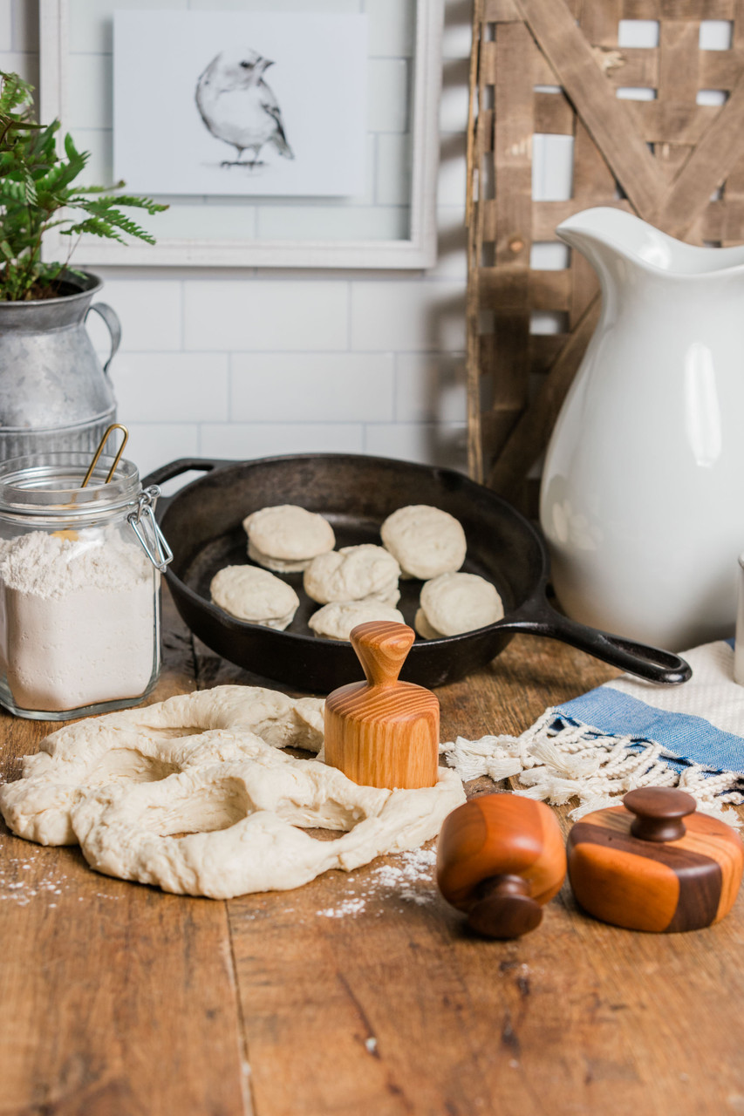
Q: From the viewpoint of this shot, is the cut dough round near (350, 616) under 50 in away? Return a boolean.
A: True
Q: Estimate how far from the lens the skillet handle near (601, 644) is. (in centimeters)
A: 102.2 cm.
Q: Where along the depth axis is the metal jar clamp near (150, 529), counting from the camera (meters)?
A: It's about 1.074 m away.
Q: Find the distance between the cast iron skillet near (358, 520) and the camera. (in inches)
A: Close to 51.3 in.
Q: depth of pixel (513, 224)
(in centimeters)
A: Around 127.2 cm.
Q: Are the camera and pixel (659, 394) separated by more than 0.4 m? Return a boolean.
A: True
